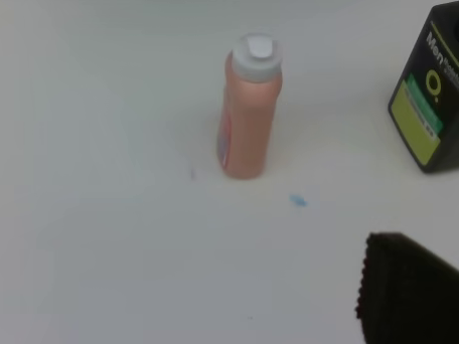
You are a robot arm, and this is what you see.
If the wrist rolled 180 degrees so the camera is upside down, would the pink bottle at (254, 63) show up to the left or right of the black bottle at (428, 100)?
right
Which object has less sideways clearance from the picture's left border, the pink bottle at (254, 63) or the black bottle at (428, 100)?
the pink bottle
